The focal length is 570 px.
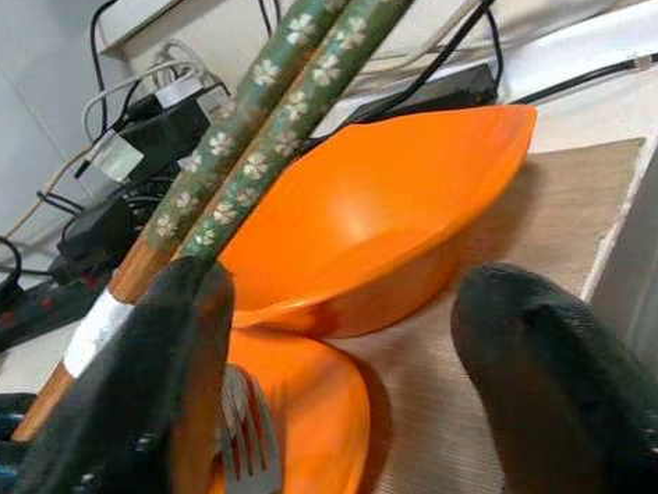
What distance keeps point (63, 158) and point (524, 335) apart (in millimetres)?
733

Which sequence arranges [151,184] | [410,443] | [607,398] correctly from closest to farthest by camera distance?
[607,398]
[410,443]
[151,184]

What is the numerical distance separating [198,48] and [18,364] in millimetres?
399

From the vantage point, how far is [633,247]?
0.232 m

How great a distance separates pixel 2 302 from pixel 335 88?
0.568 m

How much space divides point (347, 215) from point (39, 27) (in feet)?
1.850

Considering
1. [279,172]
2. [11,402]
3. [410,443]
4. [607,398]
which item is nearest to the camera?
[607,398]

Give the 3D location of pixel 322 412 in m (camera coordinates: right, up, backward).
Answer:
(-0.003, -0.061, -0.206)

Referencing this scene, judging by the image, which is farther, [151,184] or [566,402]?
[151,184]

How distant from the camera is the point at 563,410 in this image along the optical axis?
0.067 m

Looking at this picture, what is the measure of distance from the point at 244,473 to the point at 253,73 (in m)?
0.158

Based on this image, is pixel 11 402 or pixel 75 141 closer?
pixel 11 402

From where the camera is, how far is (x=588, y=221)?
26.0cm

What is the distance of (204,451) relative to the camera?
0.074 m

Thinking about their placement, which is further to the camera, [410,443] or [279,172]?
[410,443]

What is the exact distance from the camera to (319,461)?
18.6cm

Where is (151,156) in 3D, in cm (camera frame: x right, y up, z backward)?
(-19.3, 9.7, -59.8)

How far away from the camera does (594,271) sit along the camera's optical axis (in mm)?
231

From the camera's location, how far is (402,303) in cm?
23.4

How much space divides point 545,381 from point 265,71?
56 mm

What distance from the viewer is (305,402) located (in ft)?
0.710

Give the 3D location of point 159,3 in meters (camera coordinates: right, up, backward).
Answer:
(-0.191, 0.274, -0.619)

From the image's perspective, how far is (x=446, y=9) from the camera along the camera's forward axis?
445 mm
